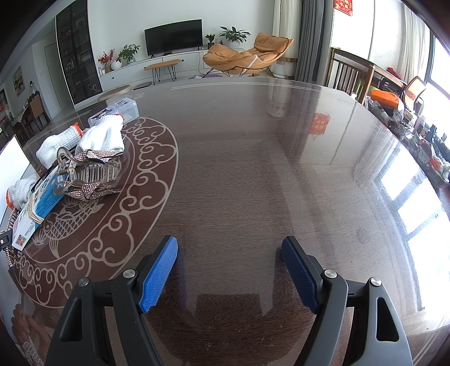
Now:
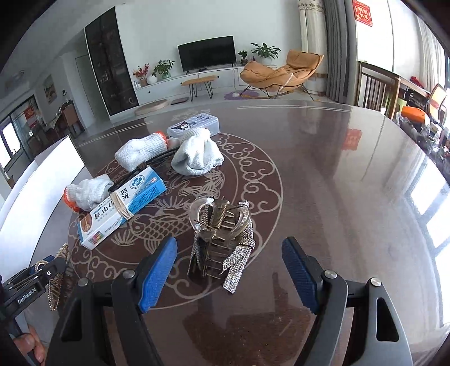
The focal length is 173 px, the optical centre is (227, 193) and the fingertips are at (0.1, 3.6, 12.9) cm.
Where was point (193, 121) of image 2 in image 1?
[112, 108]
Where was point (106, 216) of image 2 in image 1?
[23, 219]
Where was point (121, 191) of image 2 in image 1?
[36, 193]
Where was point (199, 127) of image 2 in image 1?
[111, 114]
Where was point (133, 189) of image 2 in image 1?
[41, 192]
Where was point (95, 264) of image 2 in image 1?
[23, 263]
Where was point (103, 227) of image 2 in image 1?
[22, 230]
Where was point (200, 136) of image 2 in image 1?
[104, 124]
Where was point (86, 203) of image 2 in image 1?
[17, 203]
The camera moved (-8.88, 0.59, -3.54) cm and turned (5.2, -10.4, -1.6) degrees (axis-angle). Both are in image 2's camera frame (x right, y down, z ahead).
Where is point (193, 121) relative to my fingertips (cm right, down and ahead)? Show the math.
In image 1: (112, 108)
Lens distortion: too large to triangulate
Depth ≈ 30.9 cm
Right of the camera ≈ -6.5 cm
Down from the camera ≈ -13.8 cm
Offset = (right, down, depth) − fingertips = (-6.5, -13.8, 30.9) − (0.1, 3.6, 12.9) = (-6.6, -17.4, 18.0) cm
Is that point where the fingertips would close? no
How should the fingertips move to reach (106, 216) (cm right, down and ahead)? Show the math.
In image 1: (23, 219)
Lens distortion: too large to triangulate
Depth ≈ 17.9 cm
Right of the camera ≈ -15.3 cm
Down from the camera ≈ 2.9 cm
Offset = (right, down, depth) − fingertips = (-15.3, 2.9, 17.9) − (0.1, 3.6, 12.9) = (-15.4, -0.7, 5.0) cm
Is that point where the fingertips would close? no
